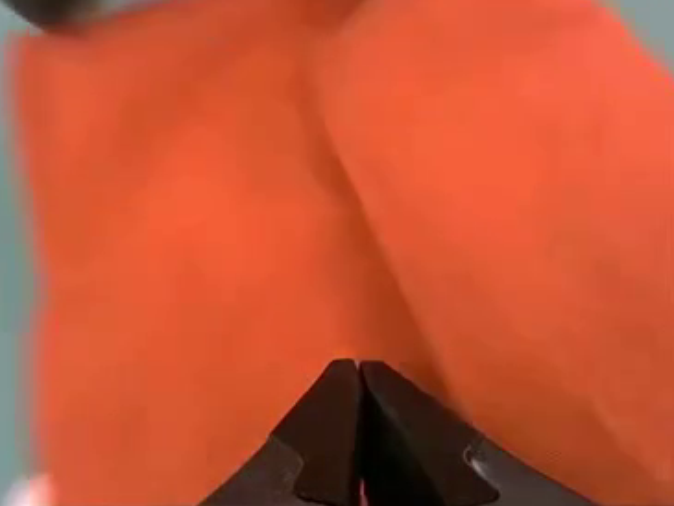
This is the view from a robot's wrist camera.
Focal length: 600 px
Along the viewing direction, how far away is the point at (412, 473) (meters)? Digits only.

0.070

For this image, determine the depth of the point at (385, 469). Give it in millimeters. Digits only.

82

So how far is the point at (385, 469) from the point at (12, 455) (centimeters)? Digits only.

12.1

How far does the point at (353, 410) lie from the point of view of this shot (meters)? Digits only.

0.083

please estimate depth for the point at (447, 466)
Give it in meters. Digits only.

0.067

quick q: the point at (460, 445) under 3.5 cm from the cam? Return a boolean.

false

